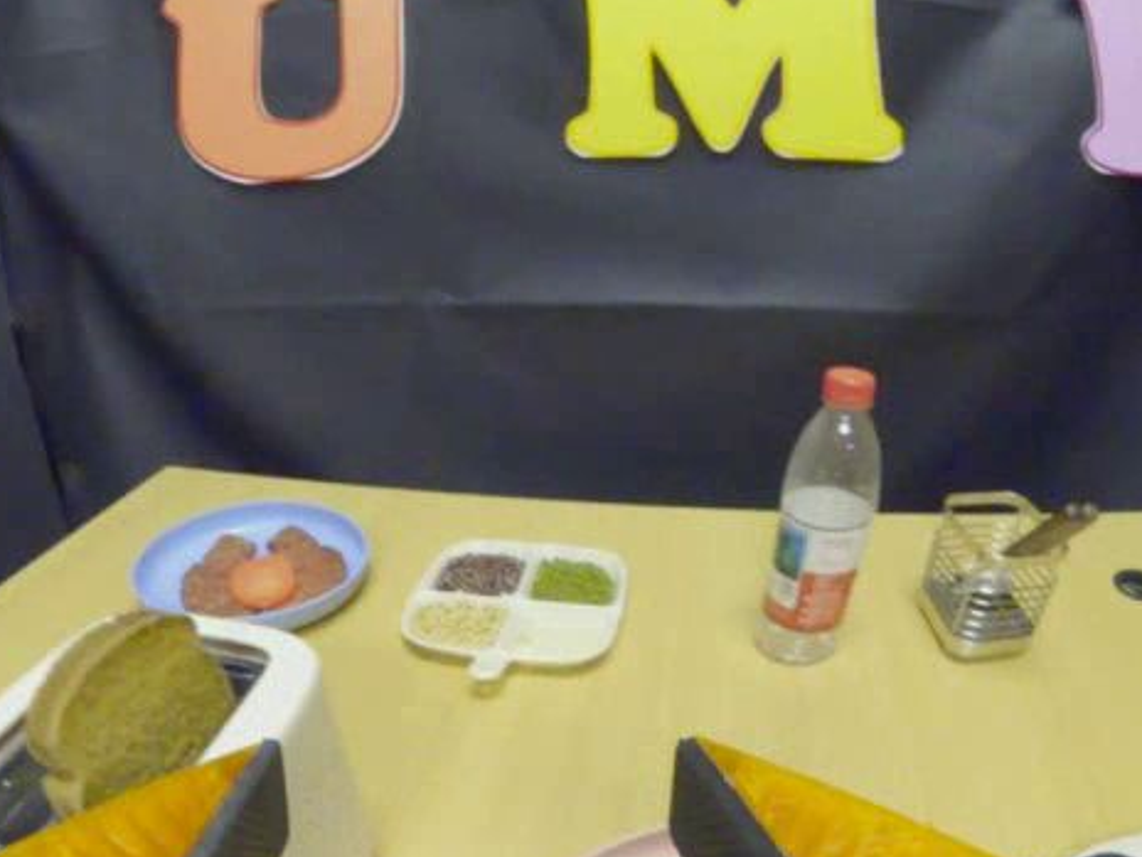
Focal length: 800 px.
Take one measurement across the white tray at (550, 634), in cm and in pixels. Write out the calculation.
Physical size ≈ 15.7 cm
Edge pixels: (402, 611), (621, 611)
Size in the image = 621 − 402 = 219 px
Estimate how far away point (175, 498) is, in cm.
78.1
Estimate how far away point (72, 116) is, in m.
0.80
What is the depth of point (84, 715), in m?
0.19
